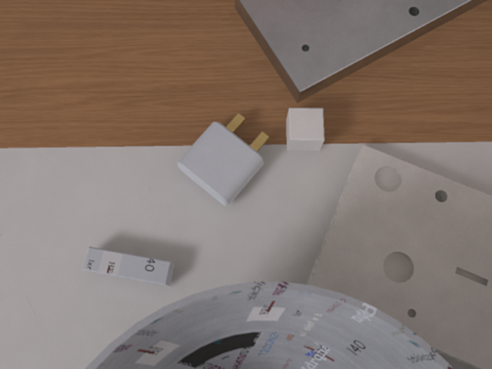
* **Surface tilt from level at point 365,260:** 0°
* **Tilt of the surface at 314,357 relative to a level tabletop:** 57°
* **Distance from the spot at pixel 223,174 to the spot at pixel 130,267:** 0.09 m
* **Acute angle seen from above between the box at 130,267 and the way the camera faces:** 81°
